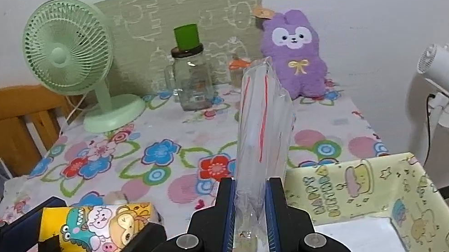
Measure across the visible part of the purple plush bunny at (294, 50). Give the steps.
Actual size ≈ 22.6 cm
Opposite edges: (272, 16), (323, 97)
Apparent size = sqrt((323 - 272)^2 + (97 - 16)^2) = 96 px
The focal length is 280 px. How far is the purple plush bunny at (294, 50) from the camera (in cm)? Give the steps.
Depth = focal length * actual size / apparent size = 280 * 22.6 / 96 = 65.9 cm
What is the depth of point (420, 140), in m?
0.886
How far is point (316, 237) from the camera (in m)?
0.078
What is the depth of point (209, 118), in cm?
58.9
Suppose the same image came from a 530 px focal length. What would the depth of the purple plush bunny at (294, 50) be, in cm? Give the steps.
Depth = focal length * actual size / apparent size = 530 * 22.6 / 96 = 124.8 cm
